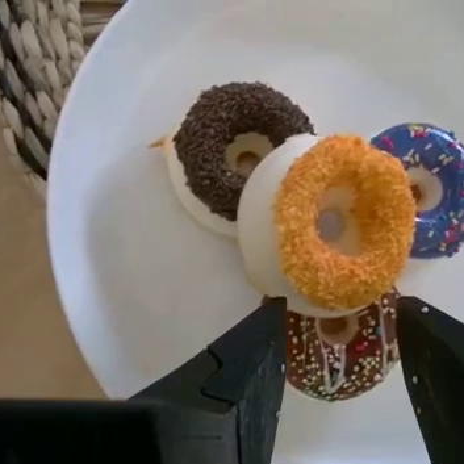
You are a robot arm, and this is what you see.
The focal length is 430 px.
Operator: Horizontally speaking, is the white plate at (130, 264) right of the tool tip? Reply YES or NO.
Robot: NO
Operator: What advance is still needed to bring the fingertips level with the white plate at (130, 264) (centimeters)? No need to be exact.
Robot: 2
